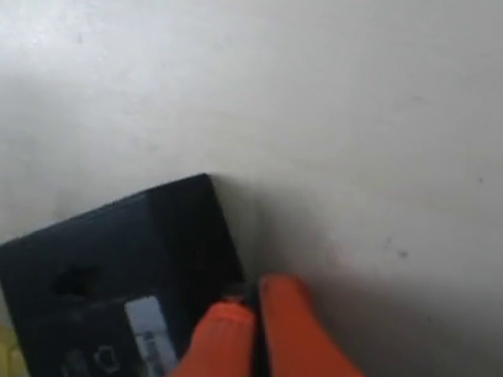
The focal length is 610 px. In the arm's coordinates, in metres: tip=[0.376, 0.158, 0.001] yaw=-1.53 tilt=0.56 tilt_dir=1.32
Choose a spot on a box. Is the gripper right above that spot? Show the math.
Box: at (106, 277)
Where the gripper would land: (314, 291)
Error right in the image ≈ -0.029 m
Error up in the image ≈ 0.011 m
Image right, in the arm's axes = (cos(yaw), sin(yaw)) = (cos(-1.53), sin(-1.53)) = (0.041, -0.999)
Image up, in the arm's axes = (-sin(yaw), cos(yaw)) = (0.999, 0.041)
Move = error right × image right + error up × image up = -0.029 × (0.041, -0.999) + 0.011 × (0.999, 0.041) = (0.010, 0.029) m
Target = tip + move = (0.376, 0.158) + (0.010, 0.029) = (0.386, 0.187) m
Length of the move = √(0.010² + 0.029²) = 0.031 m
Lined up (within 0.02 m)? 0.031 ≥ 0.02, so no
